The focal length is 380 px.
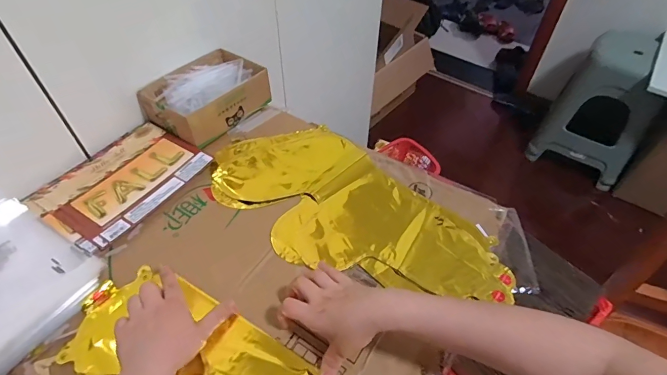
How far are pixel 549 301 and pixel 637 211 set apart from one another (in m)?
1.27

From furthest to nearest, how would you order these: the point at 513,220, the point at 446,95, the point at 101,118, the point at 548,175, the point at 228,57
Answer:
the point at 446,95 > the point at 548,175 > the point at 228,57 > the point at 101,118 > the point at 513,220

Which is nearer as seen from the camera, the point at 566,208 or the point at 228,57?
the point at 228,57

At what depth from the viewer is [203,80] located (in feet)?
2.15

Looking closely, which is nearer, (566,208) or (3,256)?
(3,256)

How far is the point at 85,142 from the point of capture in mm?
610

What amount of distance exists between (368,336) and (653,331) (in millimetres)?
804

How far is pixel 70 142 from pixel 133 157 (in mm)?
88

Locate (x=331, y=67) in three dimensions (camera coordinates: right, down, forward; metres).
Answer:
(-0.007, -0.451, 1.412)

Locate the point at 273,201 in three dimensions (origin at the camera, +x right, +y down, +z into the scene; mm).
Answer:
(-89, 21, 563)

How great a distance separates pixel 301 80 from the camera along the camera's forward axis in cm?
146.0

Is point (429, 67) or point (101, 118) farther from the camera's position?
point (429, 67)

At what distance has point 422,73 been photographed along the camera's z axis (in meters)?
1.93

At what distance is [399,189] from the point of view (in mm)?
578

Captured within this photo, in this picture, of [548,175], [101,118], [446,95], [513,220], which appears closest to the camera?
[513,220]

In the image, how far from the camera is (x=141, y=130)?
65.1cm

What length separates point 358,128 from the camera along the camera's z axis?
5.002 ft

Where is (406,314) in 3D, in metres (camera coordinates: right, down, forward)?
(0.070, 0.122, 0.362)

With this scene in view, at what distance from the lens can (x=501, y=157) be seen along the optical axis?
194.4cm

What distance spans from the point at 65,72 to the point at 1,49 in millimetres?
80

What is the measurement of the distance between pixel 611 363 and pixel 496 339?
0.287ft

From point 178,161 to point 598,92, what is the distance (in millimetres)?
1549

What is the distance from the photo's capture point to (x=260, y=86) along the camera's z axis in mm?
680
